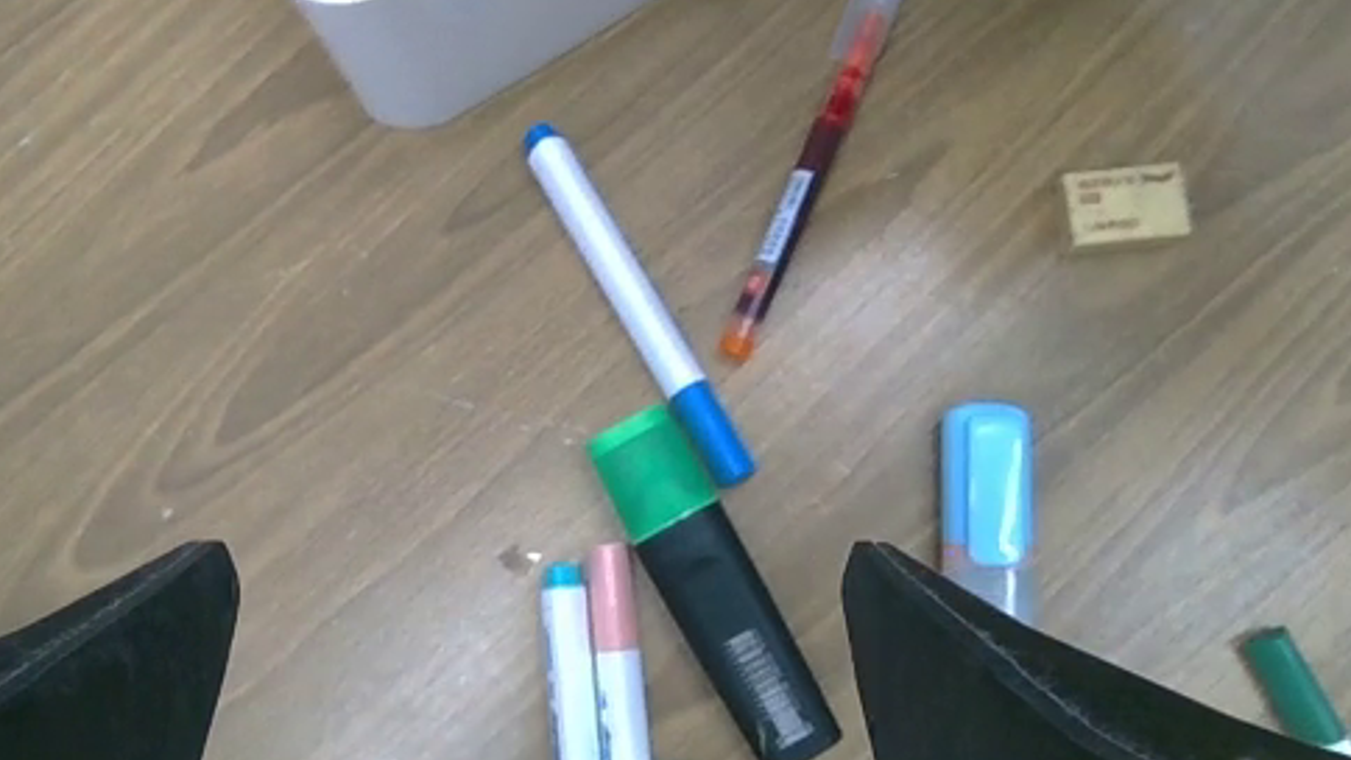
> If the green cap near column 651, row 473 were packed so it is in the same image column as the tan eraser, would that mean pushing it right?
yes
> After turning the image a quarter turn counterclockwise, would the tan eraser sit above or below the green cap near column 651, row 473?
above
